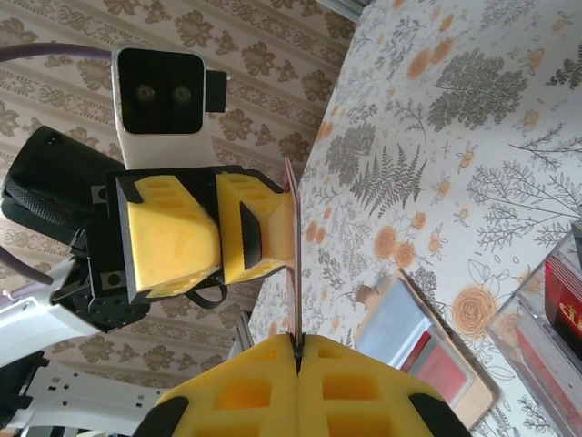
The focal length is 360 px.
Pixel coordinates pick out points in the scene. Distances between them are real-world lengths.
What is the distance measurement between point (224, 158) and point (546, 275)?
655 mm

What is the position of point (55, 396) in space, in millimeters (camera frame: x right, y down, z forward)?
(-282, 211, 416)

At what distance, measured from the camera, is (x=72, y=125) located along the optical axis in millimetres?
666

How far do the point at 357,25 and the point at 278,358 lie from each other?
0.758 meters

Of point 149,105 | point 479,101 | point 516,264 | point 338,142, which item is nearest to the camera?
point 149,105

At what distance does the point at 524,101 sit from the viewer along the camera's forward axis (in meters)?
0.299

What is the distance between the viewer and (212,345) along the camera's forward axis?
85.7cm

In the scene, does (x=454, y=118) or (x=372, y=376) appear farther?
(x=454, y=118)

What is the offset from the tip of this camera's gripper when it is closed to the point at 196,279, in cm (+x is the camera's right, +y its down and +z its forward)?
(-3.8, -1.2, 4.0)

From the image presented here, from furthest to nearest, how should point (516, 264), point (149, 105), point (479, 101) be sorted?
point (479, 101) > point (516, 264) > point (149, 105)

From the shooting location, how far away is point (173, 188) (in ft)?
0.504

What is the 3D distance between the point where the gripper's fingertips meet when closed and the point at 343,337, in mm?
375

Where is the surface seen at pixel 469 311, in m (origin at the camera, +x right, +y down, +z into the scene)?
(0.145, 0.077, 0.290)

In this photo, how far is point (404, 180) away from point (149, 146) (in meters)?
0.312

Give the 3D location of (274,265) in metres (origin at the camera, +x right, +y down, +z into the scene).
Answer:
(-0.008, 0.019, 0.147)

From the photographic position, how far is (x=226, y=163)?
76.3cm

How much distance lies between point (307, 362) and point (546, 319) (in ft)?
0.573

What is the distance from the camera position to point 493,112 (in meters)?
0.325

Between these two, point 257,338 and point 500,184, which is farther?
point 257,338

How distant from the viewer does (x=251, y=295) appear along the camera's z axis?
0.852 metres

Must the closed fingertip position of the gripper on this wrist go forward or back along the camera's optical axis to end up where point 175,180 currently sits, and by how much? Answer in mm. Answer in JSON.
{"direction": "forward", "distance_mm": 71}

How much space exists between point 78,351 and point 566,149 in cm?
91.3

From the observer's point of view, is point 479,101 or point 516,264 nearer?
point 516,264

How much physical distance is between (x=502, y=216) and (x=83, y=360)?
0.865 metres

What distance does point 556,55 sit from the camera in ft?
0.924

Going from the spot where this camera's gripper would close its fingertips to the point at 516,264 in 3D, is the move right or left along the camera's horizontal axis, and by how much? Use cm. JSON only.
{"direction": "right", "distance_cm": 16.7}

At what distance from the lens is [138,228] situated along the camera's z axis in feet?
0.410
